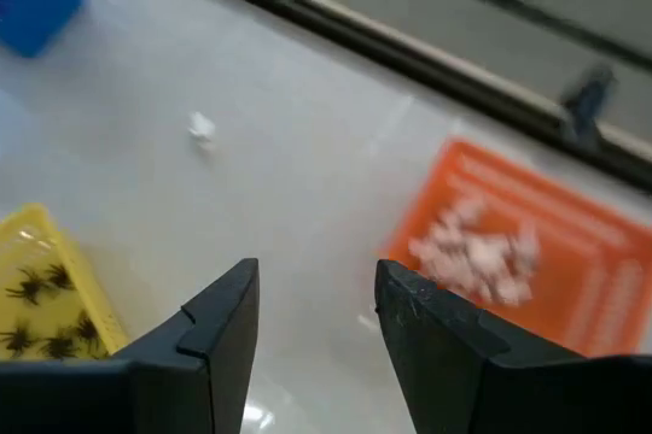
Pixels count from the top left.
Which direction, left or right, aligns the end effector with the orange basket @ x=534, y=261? right
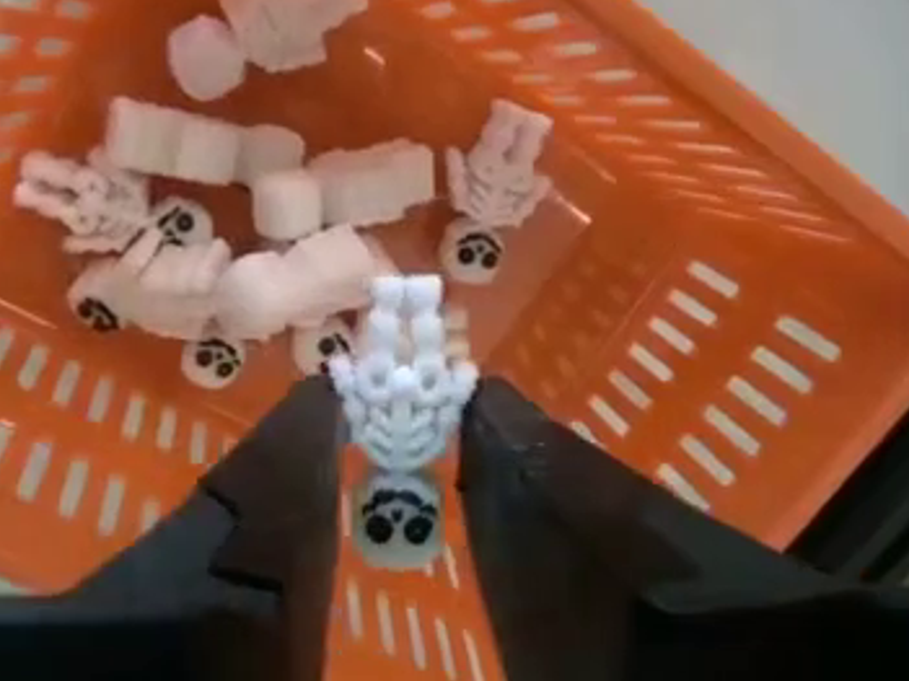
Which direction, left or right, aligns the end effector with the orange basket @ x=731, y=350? right
